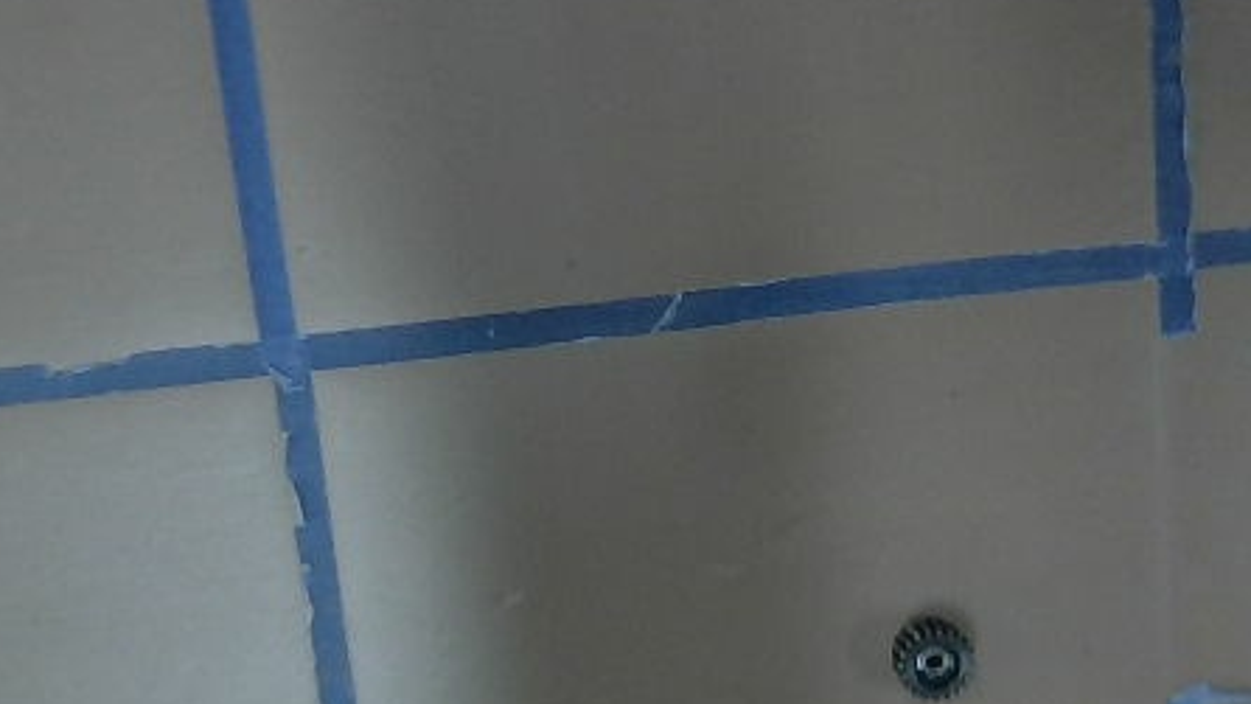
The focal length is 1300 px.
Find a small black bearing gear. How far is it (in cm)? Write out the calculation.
Pixel: (929, 654)
Opposite edges: (932, 618), (932, 699)
Size in pixels = 699 − 618 = 81 px
Actual size ≈ 2.3 cm
Depth = focal length × actual size / size in pixels = 1300 × 2.3 / 81 = 36.9 cm
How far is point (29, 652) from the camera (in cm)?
36.0
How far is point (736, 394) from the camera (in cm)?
35.6
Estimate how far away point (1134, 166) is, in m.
0.350
